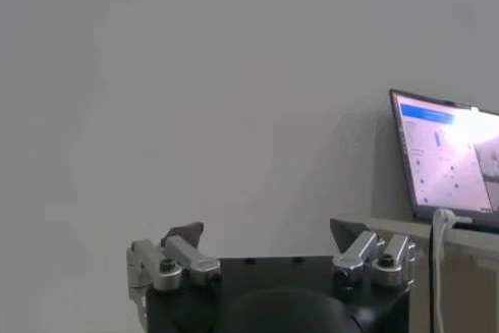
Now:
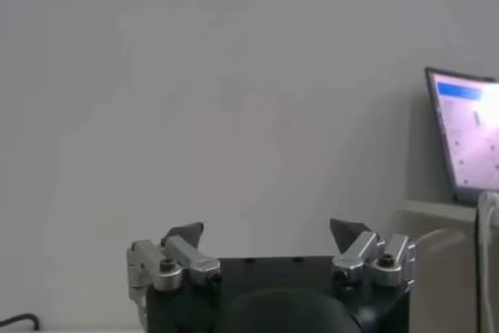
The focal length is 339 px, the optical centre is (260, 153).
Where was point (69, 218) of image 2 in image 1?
[25, 229]
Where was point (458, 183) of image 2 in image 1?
[419, 201]
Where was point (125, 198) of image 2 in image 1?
[86, 209]
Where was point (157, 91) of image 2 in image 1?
[124, 102]
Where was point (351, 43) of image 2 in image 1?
[319, 63]
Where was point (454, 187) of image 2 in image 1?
[415, 205]
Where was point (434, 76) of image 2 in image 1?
[397, 98]
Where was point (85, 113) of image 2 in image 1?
[47, 122]
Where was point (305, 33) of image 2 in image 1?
[274, 52]
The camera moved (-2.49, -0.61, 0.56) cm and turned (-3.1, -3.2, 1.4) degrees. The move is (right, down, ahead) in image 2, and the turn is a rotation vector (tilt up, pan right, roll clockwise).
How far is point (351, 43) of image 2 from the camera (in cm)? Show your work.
In image 1: (319, 63)
Lens distortion: small
With the camera's turn undone = (319, 63) rotated by (3.1, 3.2, -1.4) degrees = (337, 40)
Shift in x = 337 − 351 = -14 px
Pixels from centre = 337 − 260 = 77 px
Depth = (focal length × move right − pixels from centre × move ahead) ÷ shift = (339 × (-2.49) − 77 × 0.56) ÷ (-14) = (-844.11 − 43.12) ÷ (-14) = -887.23 ÷ (-14) = 63.4 cm
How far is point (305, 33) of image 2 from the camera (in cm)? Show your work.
In image 1: (274, 52)
Lens distortion: small
With the camera's turn undone = (274, 52) rotated by (3.1, 3.2, -1.4) degrees = (291, 31)
Shift in x = 291 − 305 = -14 px
Pixels from centre = 291 − 260 = 31 px
Depth = (focal length × move right − pixels from centre × move ahead) ÷ shift = (339 × (-2.49) − 31 × 0.56) ÷ (-14) = (-844.11 − 17.36) ÷ (-14) = -861.47 ÷ (-14) = 61.5 cm
